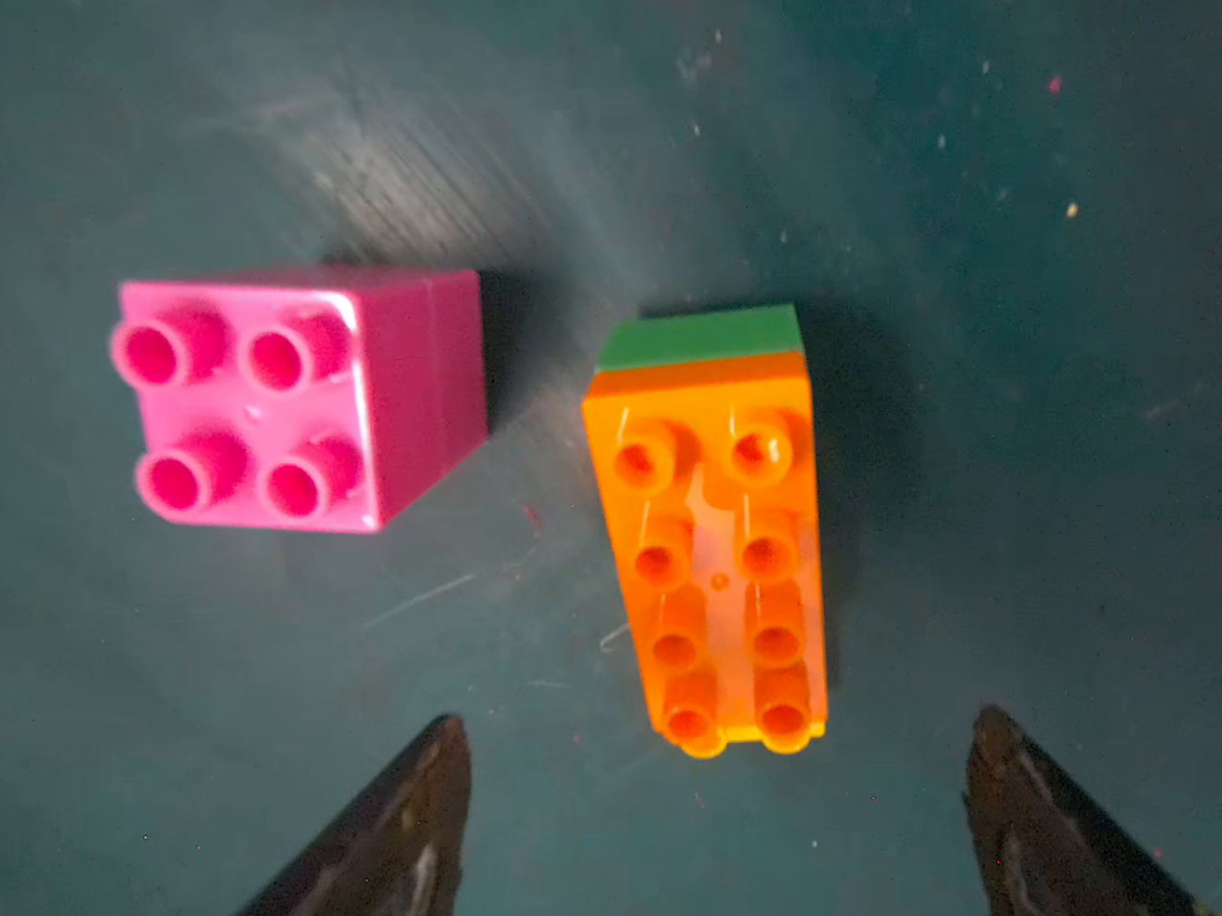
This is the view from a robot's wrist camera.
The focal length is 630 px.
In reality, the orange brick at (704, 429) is 32 mm wide.
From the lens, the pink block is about 80 mm away.
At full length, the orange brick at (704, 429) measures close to 65 mm.
